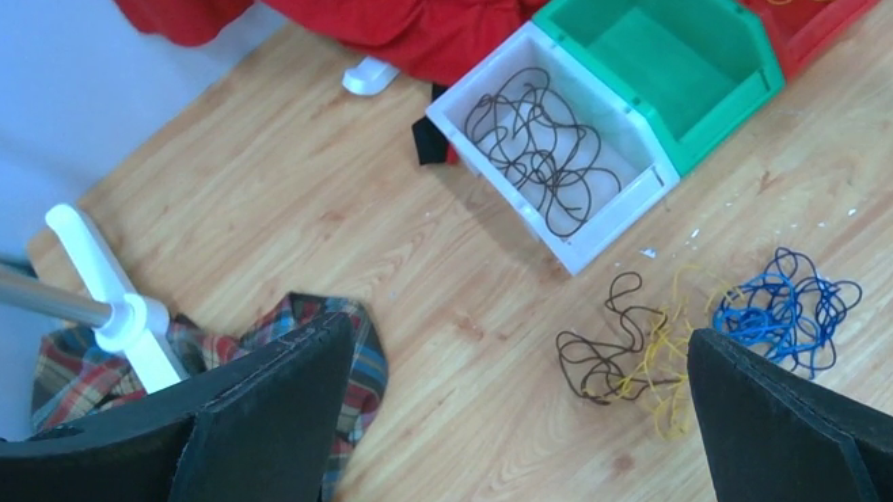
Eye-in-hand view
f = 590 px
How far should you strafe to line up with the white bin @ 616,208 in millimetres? Right by 73 mm
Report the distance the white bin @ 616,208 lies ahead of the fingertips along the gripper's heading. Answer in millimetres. 254 mm
